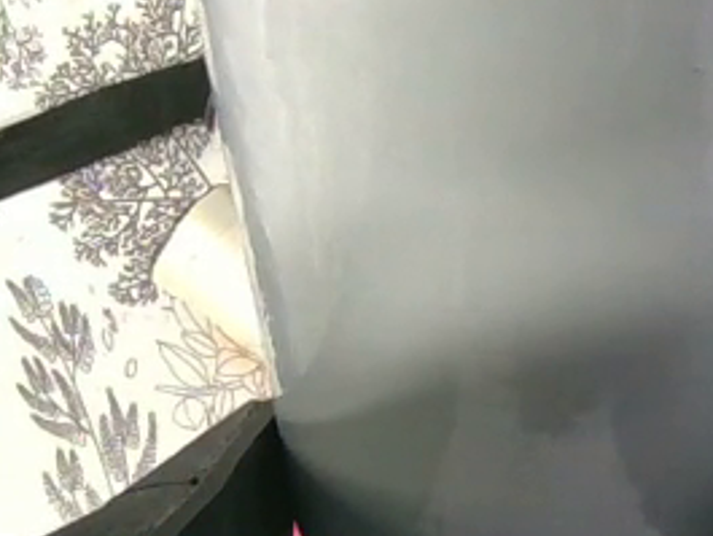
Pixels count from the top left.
What's the distance to the spot at 595,300 from the camera position in centimetres? Leave out the unit.
Answer:
9.6
Quick one: depth of the spot at 415,397 in centimetres? Leave out the unit.
Answer:
10.8
What distance separates the spot at 464,189 from the camera in centimetres? Leave out the unit.
Answer:
9.1
